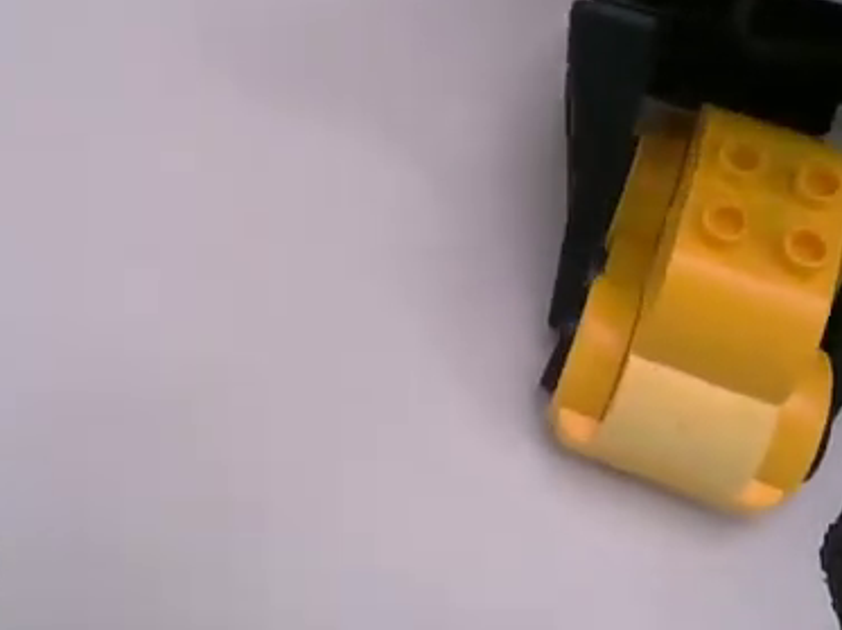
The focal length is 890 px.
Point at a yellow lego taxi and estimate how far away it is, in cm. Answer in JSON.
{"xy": [734, 260], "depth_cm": 17.9}
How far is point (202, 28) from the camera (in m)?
0.286
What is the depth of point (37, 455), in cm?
21.6
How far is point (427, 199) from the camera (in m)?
0.252
